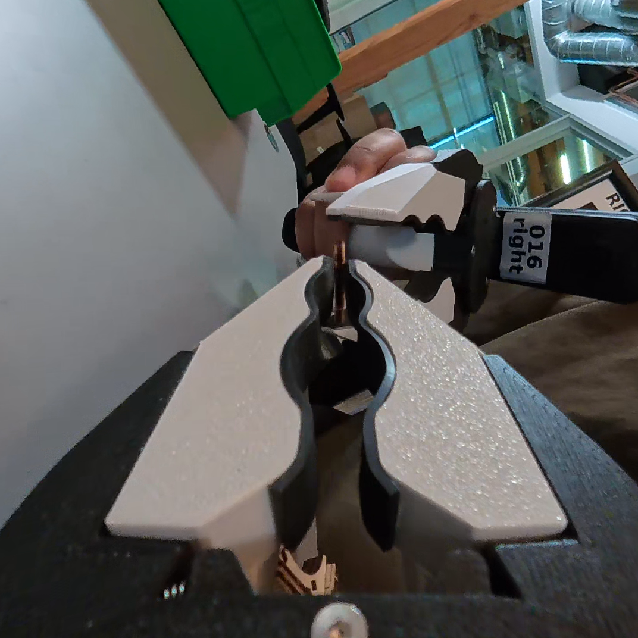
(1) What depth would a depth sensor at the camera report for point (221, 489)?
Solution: From where the picture was taken, point (221, 489) is about 71 millimeters away.
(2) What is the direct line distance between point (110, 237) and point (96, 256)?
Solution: The actual distance between point (110, 237) and point (96, 256) is close to 15 millimeters.
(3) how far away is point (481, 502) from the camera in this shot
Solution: The camera's distance to point (481, 502) comes out to 67 millimeters.
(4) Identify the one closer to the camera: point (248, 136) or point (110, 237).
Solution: Point (248, 136) and point (110, 237) differ in depth, and the closer of them is point (110, 237).
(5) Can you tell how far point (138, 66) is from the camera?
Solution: Relative to the camera, point (138, 66) sits at a depth of 267 millimeters.
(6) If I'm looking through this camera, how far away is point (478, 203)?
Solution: The camera is separated from point (478, 203) by 240 millimeters.
